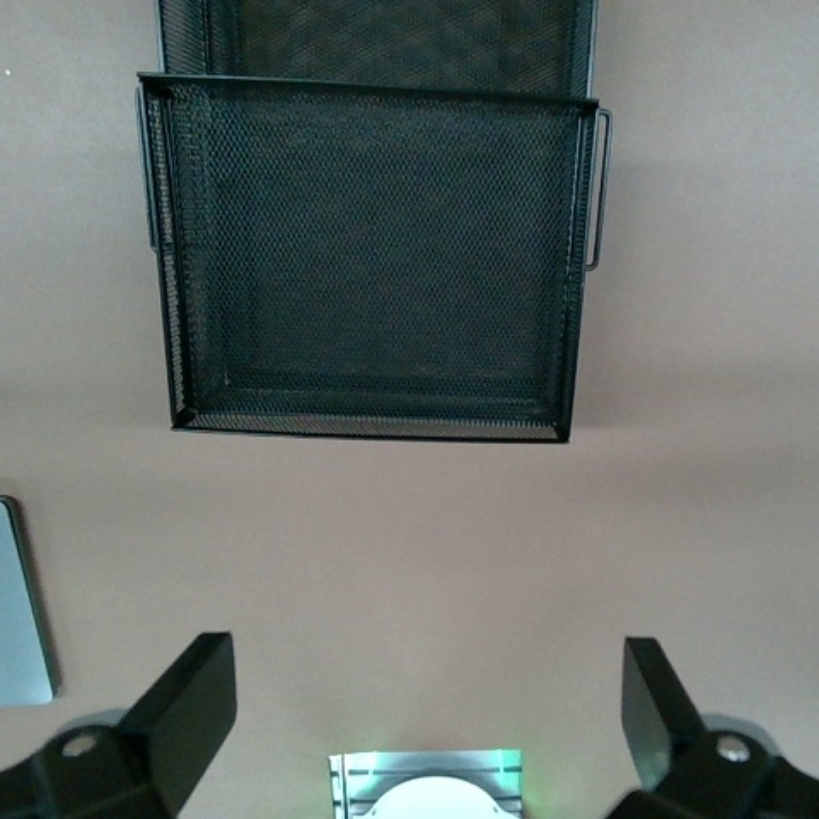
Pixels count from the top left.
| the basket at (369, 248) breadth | 25.2 cm |
